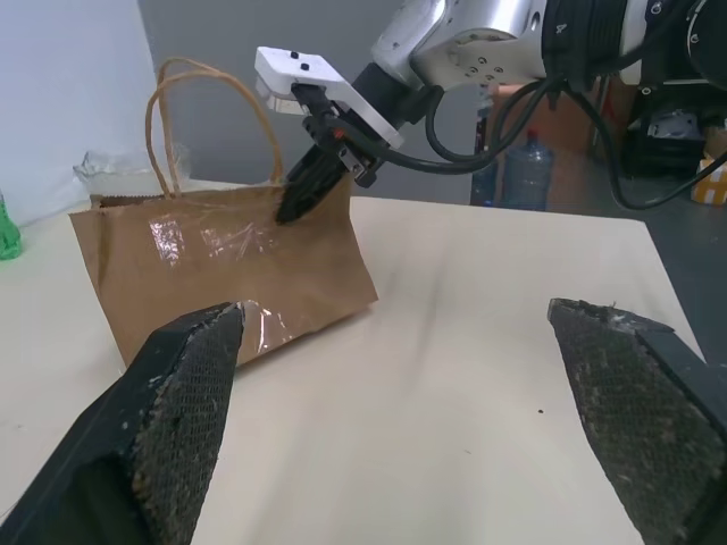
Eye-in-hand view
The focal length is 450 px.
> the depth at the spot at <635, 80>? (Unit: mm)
249
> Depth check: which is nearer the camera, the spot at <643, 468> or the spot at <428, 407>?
spot at <643, 468>
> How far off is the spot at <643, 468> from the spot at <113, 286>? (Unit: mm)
312
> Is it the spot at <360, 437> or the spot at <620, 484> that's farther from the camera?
spot at <360, 437>
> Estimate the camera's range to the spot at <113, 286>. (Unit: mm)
298
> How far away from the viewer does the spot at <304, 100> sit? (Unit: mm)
278
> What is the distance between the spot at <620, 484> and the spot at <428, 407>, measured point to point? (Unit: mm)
232
